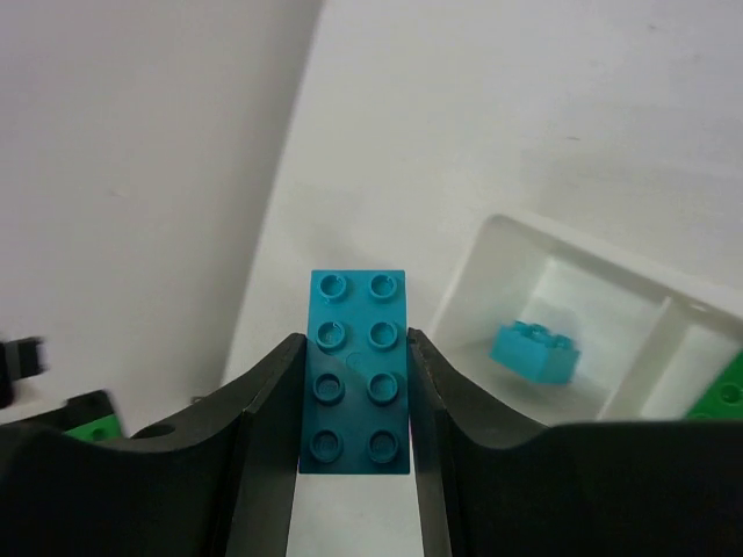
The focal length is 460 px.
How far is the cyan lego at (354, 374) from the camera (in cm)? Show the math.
Real span ≈ 6.0 cm
Edges: (354, 270), (354, 472)
Apparent span = 472 - 270 = 202 px
Depth = focal length × real span / apparent span = 460 × 6.0 / 202 = 13.7 cm
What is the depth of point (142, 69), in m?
0.524
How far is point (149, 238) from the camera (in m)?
0.588
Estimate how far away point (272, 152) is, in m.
0.639
